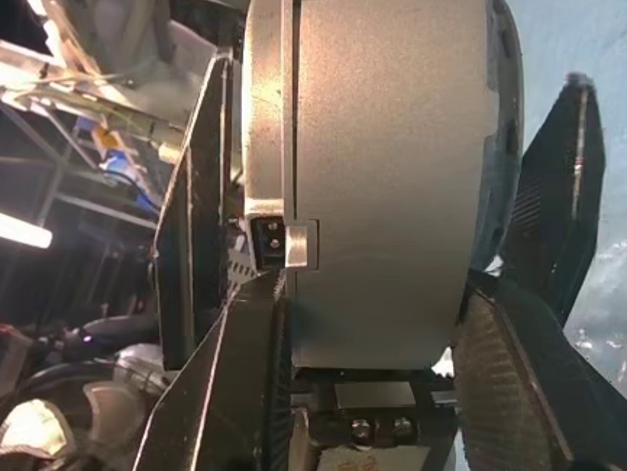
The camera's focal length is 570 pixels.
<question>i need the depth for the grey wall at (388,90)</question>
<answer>7.6 centimeters</answer>
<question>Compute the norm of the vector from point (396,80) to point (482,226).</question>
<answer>3.0 centimeters</answer>
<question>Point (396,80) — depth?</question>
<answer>7.6 centimeters</answer>
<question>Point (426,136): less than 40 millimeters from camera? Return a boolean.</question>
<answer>False</answer>
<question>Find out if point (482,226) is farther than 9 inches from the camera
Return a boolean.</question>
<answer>False</answer>
